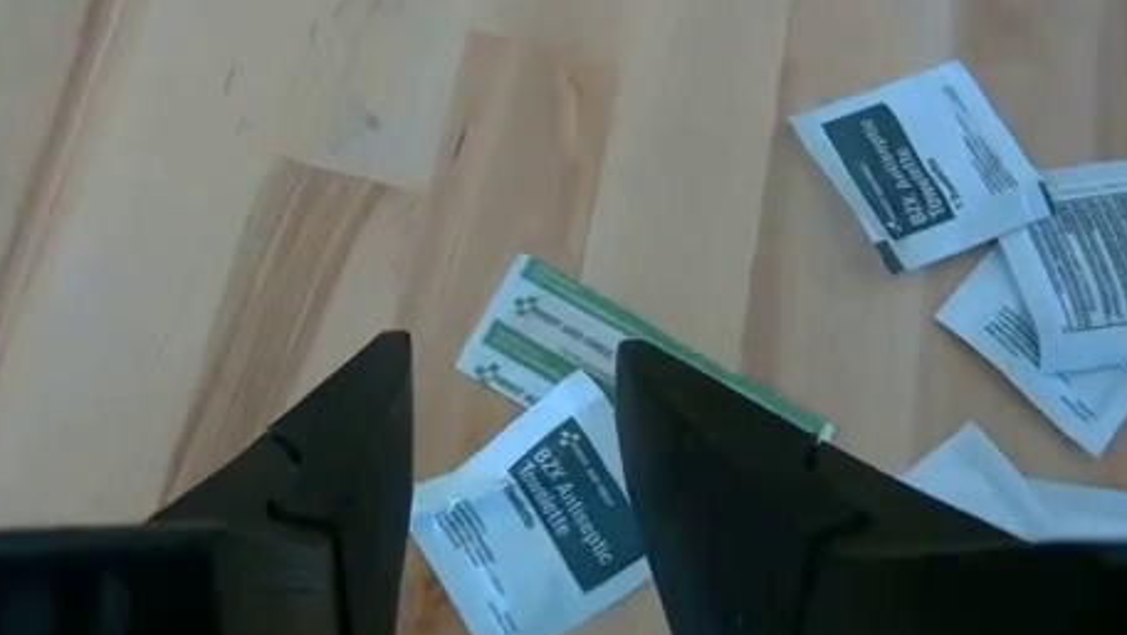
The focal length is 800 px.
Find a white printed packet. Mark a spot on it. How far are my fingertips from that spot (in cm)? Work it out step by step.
Where the fingertips would meet: pixel (526, 372), depth ~ 11.0 cm
White printed packet: pixel (525, 529), depth ~ 18.9 cm
Ahead = object depth - fingertip depth = 18.9 - 11.0 = 7.9 cm
Right of the fingertips ~ 0.7 cm
Down from the fingertips ~ 5.1 cm
Straight-line distance = sqrt(ahead**2 + right**2 + down**2) = sqrt(7.9**2 + 0.7**2 + 5.1**2) = 9.4 cm
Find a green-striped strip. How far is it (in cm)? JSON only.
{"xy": [547, 275], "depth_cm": 20.5}
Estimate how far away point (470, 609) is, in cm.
18.5
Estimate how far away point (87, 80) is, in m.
0.213
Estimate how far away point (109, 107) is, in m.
0.211
